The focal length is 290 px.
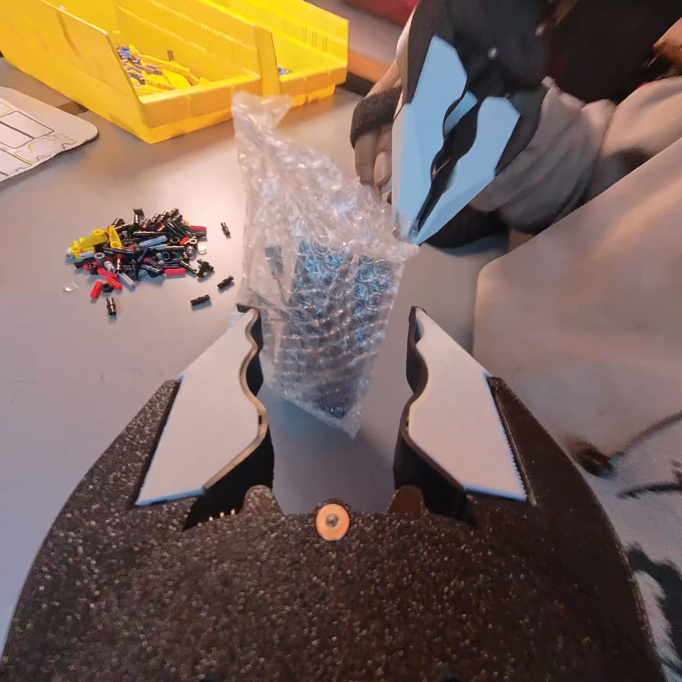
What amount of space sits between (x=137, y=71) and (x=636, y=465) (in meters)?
0.727

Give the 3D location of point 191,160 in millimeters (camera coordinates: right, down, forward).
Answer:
(-190, -230, 363)

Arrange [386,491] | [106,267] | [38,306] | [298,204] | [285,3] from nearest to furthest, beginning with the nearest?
[298,204] → [386,491] → [38,306] → [106,267] → [285,3]

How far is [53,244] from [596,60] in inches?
50.65

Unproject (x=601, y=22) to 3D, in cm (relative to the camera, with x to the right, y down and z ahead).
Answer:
(68.2, -83.3, 74.9)

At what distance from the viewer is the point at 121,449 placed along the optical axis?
0.225ft

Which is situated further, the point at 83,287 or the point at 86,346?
the point at 83,287

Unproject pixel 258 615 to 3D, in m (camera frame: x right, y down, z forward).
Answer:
(-0.012, 0.040, 0.041)

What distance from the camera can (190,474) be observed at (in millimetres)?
64

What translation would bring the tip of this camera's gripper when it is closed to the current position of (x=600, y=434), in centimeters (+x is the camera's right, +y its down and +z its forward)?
(14.1, 6.5, 0.3)

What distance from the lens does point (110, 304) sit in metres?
0.226

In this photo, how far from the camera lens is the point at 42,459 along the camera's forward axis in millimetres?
169

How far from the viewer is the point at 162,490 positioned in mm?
61

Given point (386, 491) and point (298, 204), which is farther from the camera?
point (386, 491)

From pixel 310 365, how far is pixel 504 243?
1.206ft

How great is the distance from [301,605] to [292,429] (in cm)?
16.9

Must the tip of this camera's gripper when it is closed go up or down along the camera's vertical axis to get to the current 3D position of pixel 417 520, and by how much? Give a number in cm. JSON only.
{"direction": "down", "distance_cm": 4.7}

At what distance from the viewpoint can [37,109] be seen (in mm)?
350

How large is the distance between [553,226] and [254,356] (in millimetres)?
303

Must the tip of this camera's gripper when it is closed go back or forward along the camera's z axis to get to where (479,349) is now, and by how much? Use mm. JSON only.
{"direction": "forward", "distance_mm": 105}

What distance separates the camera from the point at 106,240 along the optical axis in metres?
0.256

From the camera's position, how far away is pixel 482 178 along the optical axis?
0.500ft

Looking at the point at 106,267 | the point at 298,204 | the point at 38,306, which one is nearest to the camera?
the point at 298,204

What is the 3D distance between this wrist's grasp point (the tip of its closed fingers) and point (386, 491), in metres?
0.129

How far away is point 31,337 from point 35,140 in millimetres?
263

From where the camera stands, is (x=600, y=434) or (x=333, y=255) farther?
(x=600, y=434)

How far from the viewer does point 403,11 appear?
76.3 centimetres
